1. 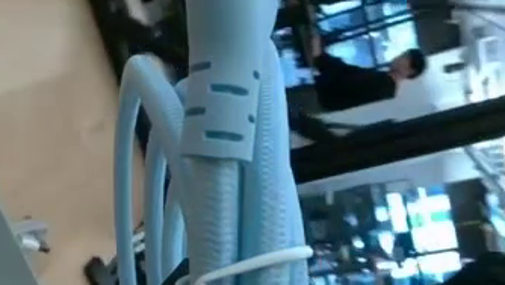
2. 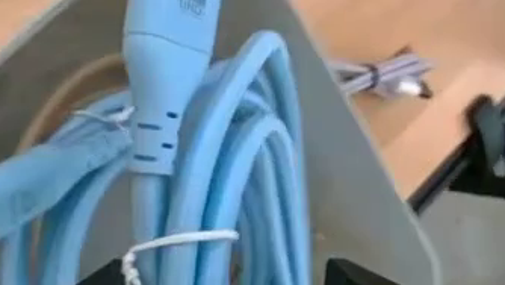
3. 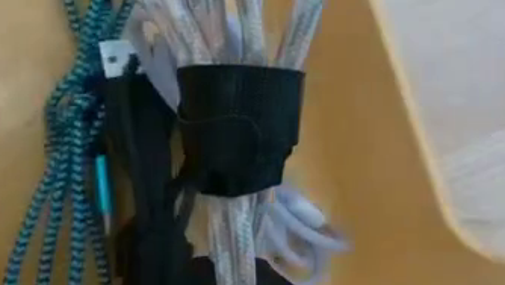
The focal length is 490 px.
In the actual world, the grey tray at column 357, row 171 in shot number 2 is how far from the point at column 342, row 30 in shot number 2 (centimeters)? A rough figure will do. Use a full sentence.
Taking depth into account, the grey tray at column 357, row 171 in shot number 2 and the point at column 342, row 30 in shot number 2 are 12 cm apart.

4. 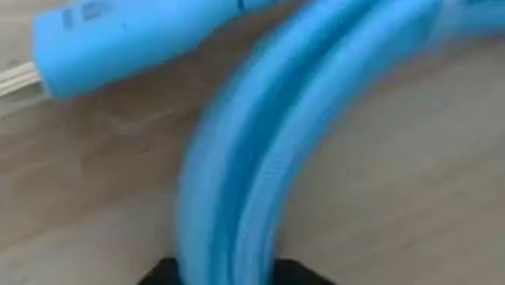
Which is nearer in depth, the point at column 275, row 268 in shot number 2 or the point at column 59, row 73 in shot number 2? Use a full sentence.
Measured from the camera, the closer of the point at column 275, row 268 in shot number 2 and the point at column 59, row 73 in shot number 2 is the point at column 275, row 268 in shot number 2.

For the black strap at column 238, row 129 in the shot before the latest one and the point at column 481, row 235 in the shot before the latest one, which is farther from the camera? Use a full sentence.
Of the black strap at column 238, row 129 in the shot before the latest one and the point at column 481, row 235 in the shot before the latest one, the one sitting further away is the point at column 481, row 235 in the shot before the latest one.

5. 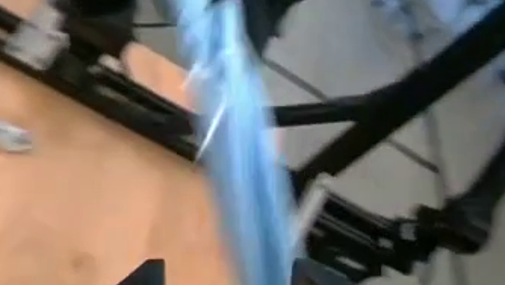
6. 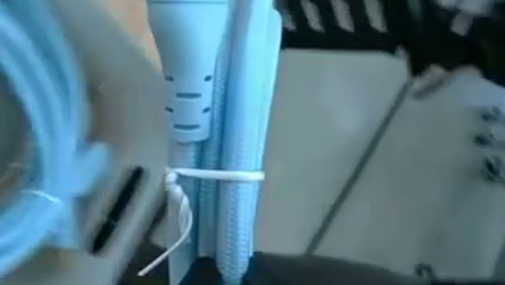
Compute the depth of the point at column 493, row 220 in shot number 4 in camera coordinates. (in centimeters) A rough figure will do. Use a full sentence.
The camera sees the point at column 493, row 220 in shot number 4 at a depth of 12 cm.

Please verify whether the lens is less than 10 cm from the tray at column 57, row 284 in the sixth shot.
no

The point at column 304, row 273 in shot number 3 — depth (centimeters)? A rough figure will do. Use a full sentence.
From the lens, the point at column 304, row 273 in shot number 3 is about 17 cm away.

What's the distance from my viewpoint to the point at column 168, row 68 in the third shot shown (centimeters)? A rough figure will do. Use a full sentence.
The camera is separated from the point at column 168, row 68 in the third shot shown by 14 cm.

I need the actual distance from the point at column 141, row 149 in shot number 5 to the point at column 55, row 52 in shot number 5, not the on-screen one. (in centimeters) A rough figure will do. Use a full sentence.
Measured point to point, the point at column 141, row 149 in shot number 5 and the point at column 55, row 52 in shot number 5 are 17 cm apart.

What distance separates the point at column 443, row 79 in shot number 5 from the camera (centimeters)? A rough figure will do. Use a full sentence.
The estimated depth of the point at column 443, row 79 in shot number 5 from the camera is 59 cm.

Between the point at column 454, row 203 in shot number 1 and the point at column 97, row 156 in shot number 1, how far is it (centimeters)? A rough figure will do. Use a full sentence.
The distance from the point at column 97, row 156 in shot number 1 to the point at column 454, row 203 in shot number 1 is 397 cm.

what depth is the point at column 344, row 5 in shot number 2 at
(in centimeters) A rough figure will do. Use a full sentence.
The camera sees the point at column 344, row 5 in shot number 2 at a depth of 30 cm.

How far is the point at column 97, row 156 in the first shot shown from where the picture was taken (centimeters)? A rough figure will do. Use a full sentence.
From the lens, the point at column 97, row 156 in the first shot shown is about 51 cm away.

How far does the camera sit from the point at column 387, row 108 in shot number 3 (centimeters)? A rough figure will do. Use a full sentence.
By my estimate, the point at column 387, row 108 in shot number 3 is 16 cm from the camera.

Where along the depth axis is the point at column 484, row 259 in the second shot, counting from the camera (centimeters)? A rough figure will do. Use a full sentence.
The range from the camera to the point at column 484, row 259 in the second shot is 220 cm.

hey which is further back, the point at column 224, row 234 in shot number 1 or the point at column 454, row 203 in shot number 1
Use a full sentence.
Of the pair the point at column 224, row 234 in shot number 1 and the point at column 454, row 203 in shot number 1, the one farther out is the point at column 454, row 203 in shot number 1.

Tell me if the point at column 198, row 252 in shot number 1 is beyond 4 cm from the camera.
yes

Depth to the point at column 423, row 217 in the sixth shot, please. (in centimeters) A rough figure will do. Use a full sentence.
The distance from the camera to the point at column 423, row 217 in the sixth shot is 352 cm.

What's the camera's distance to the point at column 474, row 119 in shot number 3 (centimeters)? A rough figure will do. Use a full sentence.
The point at column 474, row 119 in shot number 3 lies at roughly 23 cm from the camera.

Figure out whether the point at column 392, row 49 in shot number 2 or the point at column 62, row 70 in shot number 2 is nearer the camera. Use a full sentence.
Of the point at column 392, row 49 in shot number 2 and the point at column 62, row 70 in shot number 2, the one nearer the lens is the point at column 62, row 70 in shot number 2.

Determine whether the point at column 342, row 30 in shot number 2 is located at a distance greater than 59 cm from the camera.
no

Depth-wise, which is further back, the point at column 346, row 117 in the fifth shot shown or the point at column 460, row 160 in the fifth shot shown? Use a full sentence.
Of the point at column 346, row 117 in the fifth shot shown and the point at column 460, row 160 in the fifth shot shown, the camera is farther from the point at column 460, row 160 in the fifth shot shown.

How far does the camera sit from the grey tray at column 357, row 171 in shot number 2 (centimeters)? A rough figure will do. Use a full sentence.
The grey tray at column 357, row 171 in shot number 2 sits 21 cm from the camera.

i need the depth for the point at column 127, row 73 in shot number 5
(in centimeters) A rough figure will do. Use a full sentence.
The point at column 127, row 73 in shot number 5 lies at roughly 70 cm from the camera.

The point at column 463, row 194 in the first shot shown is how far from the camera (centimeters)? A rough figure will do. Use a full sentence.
The point at column 463, row 194 in the first shot shown has a depth from the camera of 408 cm.

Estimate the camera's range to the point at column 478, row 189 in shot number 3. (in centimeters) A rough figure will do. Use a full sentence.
Looking through the camera, the point at column 478, row 189 in shot number 3 is about 23 cm away.

